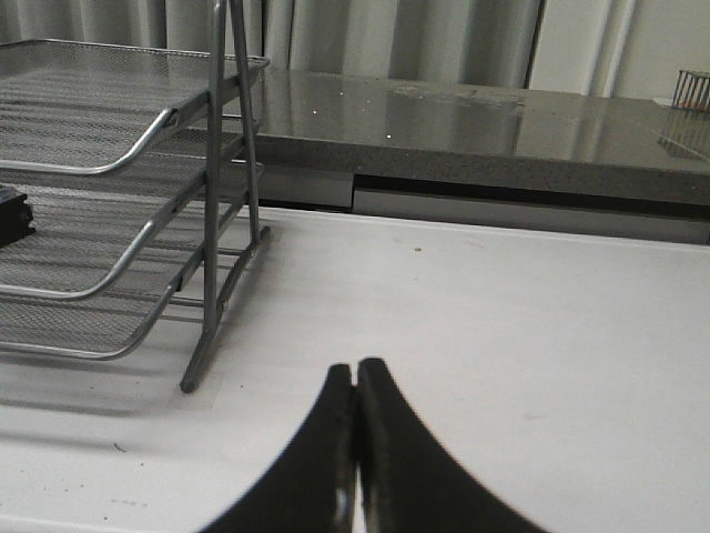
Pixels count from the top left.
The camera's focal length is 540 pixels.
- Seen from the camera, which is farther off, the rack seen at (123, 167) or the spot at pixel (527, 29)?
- the spot at pixel (527, 29)
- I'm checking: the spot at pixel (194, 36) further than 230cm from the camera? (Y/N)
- N
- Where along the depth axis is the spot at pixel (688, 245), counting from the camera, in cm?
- 68.7cm
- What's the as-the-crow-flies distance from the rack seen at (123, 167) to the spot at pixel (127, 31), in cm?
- 106.5cm
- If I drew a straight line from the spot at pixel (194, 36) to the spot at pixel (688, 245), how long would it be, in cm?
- 102.6cm
